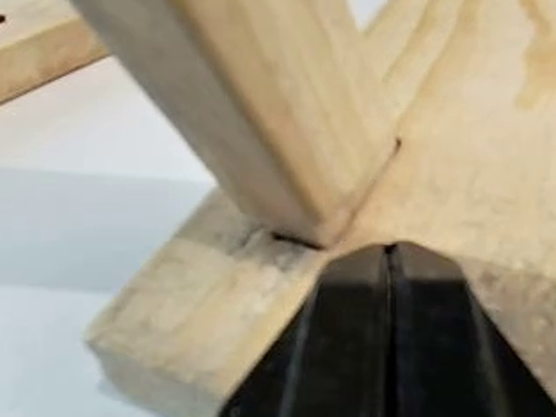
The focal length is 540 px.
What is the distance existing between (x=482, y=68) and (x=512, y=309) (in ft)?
0.24

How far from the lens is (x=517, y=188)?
0.10 m

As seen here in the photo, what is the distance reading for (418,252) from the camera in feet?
0.29

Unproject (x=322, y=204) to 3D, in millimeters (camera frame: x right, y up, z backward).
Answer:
(8, 1, -101)

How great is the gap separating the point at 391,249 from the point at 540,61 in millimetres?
76

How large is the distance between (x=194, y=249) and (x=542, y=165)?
0.245ft

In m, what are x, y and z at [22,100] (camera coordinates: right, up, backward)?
(-0.090, 0.038, -0.216)

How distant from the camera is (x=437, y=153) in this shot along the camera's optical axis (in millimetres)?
116

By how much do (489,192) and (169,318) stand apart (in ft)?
0.22

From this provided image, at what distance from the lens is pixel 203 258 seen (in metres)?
0.11

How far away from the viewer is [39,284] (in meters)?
0.14

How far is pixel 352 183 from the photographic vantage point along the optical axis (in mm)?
107

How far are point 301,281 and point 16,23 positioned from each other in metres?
0.18

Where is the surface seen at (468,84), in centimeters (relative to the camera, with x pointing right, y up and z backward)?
(4.7, 3.1, -13.1)

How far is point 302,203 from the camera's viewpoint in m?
0.10

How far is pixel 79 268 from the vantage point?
0.15m

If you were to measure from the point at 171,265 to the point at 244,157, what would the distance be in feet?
0.11

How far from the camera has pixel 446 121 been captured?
123 mm
